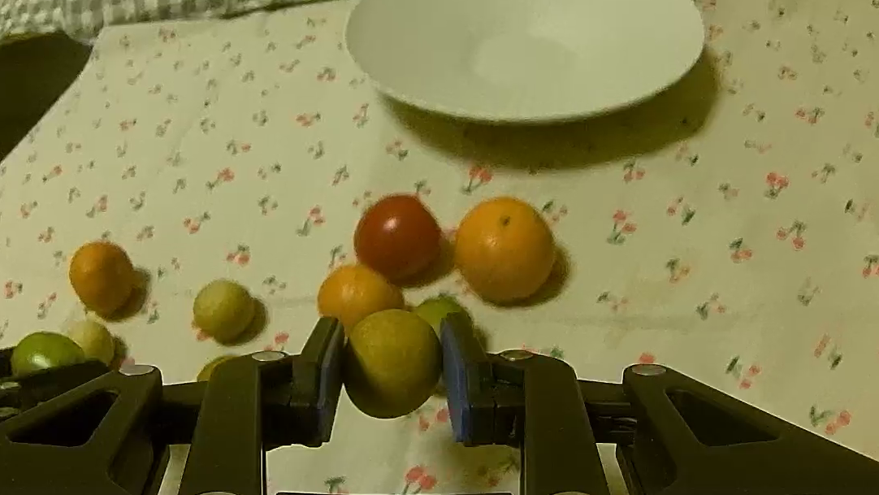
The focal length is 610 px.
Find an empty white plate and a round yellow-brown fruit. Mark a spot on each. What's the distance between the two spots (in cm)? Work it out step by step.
Empty white plate: pixel (526, 33), depth ≈ 38.6 cm
Round yellow-brown fruit: pixel (393, 360), depth ≈ 12.6 cm
Gap across the image ≈ 16.2 cm
Depth gap = 38.6 - 12.6 = 26.0 cm
Straight-line distance = sqrt(gap across the image^2 + depth gap^2) = sqrt(16.2^2 + 26.0^2) = 30.6 cm
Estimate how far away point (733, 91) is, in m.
0.316
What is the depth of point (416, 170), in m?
0.315
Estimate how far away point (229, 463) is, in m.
0.066
